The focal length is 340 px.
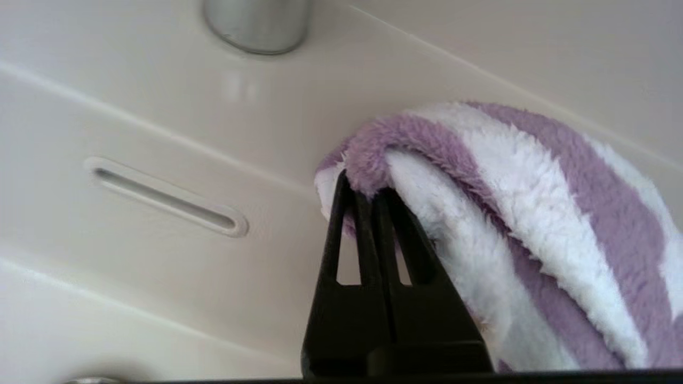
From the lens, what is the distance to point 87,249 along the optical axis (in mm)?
181

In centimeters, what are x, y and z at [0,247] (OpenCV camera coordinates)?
(-17.4, 2.8, 17.3)

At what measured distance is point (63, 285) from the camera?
17.6 cm

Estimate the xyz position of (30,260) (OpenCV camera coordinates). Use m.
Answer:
(-0.161, 0.035, 0.175)

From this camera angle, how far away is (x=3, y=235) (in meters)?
0.174

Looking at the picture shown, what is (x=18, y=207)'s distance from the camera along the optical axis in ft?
0.577

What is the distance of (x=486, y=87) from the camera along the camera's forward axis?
15.1 centimetres

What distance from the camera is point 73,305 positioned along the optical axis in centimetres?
17.4

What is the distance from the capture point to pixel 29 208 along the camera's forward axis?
17.6cm

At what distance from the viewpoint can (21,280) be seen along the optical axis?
0.563 feet

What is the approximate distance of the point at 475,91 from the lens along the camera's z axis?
0.493 ft

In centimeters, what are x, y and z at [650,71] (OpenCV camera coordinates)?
(16.8, -6.6, 18.6)
